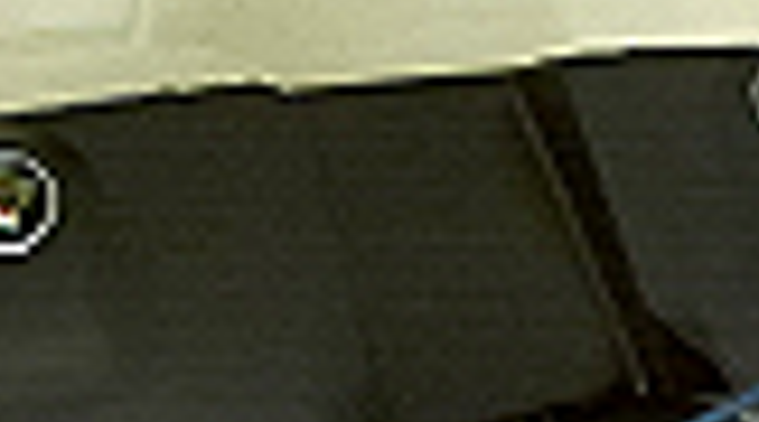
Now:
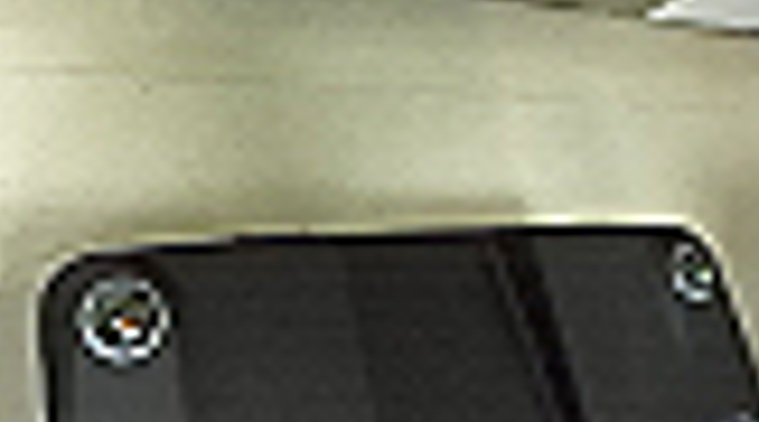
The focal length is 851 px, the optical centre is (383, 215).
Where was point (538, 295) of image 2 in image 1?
[576, 142]
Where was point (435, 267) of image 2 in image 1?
[439, 117]
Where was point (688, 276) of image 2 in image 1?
out of view
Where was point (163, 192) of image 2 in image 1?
[132, 66]
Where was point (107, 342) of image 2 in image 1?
out of view
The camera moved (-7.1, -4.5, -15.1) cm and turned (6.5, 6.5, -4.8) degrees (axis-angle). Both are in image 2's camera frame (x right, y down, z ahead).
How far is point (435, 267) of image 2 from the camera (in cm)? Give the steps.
Match in image 1: (439, 117)
Lens distortion: small
Corrected for the turn = (439, 117) rotated by (-6.5, -6.5, 4.8) degrees = (346, 215)
Shift in x = 346 − 435 = -89 px
Pixels from centre = 346 − 383 = -37 px
Depth = (focal length × move right − pixels from centre × move ahead) / shift = (851 × (-7.1) − (-37) × (-15.1)) / (-89) = (-6042.1 − 558.7) / (-89) = -6600.8 / (-89) = 74.2 cm
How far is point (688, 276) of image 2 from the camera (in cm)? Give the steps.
Match in image 1: out of view, so can't triangulate
Depth ≈ 81.1 cm
